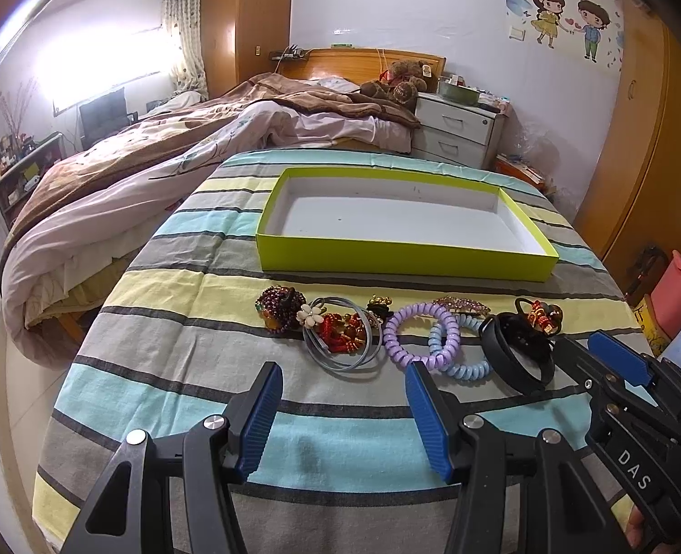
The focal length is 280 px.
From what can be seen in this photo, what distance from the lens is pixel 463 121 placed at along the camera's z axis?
1.057 meters

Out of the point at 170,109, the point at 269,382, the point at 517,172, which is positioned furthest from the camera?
the point at 170,109

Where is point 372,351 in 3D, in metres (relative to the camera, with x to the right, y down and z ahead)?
(0.020, 0.048, 0.173)

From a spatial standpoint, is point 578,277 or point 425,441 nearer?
point 425,441

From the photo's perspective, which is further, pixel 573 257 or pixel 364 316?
pixel 573 257

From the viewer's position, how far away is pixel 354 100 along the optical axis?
4.060ft

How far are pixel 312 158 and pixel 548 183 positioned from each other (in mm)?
1526

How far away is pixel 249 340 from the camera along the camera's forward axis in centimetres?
17.3

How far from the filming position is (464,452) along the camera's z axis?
6.3 cm

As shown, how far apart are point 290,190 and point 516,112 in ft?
5.269

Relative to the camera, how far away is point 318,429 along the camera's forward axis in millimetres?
133

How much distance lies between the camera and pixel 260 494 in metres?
0.103

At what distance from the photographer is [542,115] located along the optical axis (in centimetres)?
106.8

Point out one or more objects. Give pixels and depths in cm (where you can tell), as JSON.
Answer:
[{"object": "black band", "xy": [515, 356]}, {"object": "bed", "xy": [168, 159]}, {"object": "light blue coil tie", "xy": [467, 363]}, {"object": "purple coil tie", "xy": [417, 334]}, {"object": "white nightstand", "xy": [458, 129], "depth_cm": 109.9}, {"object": "striped table", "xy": [177, 341], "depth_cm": 16.5}]

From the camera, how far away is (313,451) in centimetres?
12.3

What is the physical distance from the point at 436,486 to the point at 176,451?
12.4 centimetres

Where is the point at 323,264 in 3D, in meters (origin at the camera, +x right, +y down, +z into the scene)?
(-0.014, -0.010, 0.218)

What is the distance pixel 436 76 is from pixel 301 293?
170.2 cm
